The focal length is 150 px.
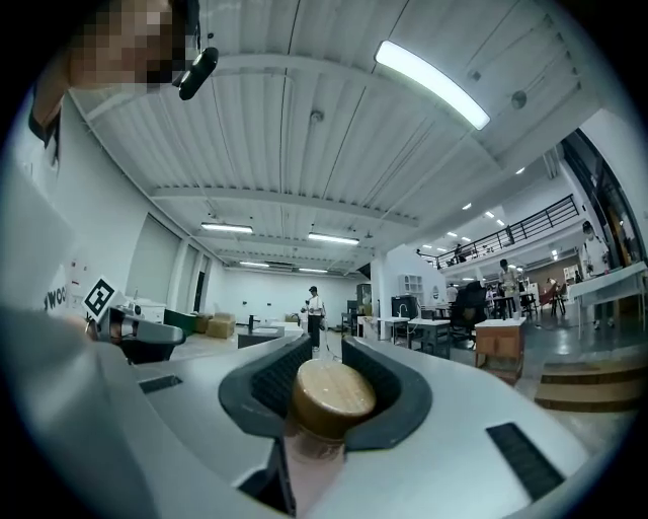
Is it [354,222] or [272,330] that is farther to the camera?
[354,222]

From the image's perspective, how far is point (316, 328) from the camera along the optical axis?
11.507 feet

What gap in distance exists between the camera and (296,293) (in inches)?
206.43

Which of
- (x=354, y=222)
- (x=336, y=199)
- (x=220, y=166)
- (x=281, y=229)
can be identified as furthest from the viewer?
(x=281, y=229)

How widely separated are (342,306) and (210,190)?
4.987 metres

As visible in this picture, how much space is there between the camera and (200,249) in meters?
4.228

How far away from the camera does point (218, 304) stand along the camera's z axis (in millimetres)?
4779

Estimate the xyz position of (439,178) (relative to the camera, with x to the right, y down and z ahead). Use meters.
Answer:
(1.720, -1.244, 1.875)

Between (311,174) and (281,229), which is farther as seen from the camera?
(281,229)

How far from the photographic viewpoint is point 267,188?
2273 millimetres

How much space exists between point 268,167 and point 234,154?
50.7 centimetres

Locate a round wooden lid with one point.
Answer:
[331, 397]

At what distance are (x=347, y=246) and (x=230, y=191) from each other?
10.571 feet

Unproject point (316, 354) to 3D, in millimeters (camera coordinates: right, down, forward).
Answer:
(-250, 2062, 3026)

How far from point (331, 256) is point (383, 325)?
102.14 inches

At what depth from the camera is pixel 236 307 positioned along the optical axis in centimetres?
478.9

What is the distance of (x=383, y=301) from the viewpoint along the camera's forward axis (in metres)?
3.971

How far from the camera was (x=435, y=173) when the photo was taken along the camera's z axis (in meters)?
1.803
